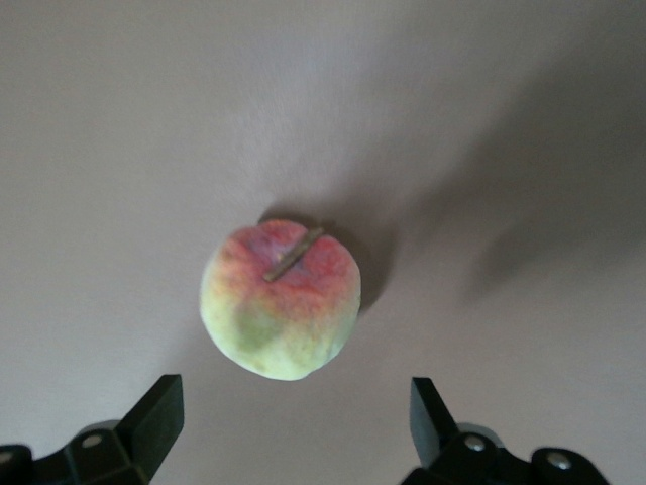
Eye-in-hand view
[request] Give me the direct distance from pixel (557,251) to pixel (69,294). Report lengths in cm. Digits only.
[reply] 30.7
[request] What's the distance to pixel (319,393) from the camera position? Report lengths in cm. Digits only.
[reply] 25.8
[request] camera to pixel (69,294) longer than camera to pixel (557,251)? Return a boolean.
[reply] True
